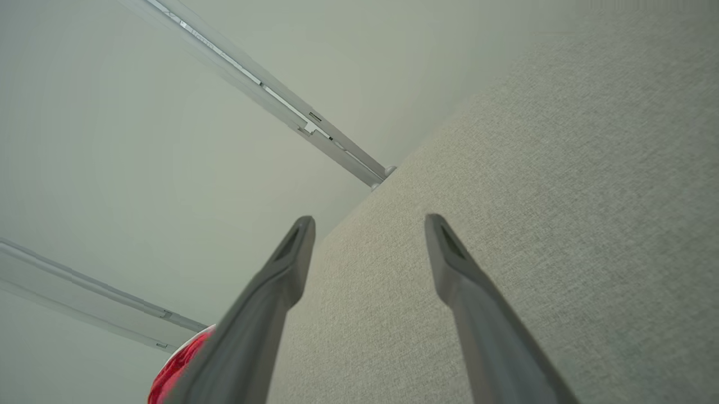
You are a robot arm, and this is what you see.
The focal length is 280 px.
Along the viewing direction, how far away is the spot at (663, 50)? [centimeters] about 19.2 cm
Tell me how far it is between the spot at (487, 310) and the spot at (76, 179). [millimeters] about 1106 mm
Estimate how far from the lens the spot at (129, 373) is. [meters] about 0.921 m
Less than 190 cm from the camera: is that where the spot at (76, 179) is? yes
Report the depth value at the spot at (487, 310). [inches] about 2.8 in
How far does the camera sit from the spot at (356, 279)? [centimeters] about 33.3 cm
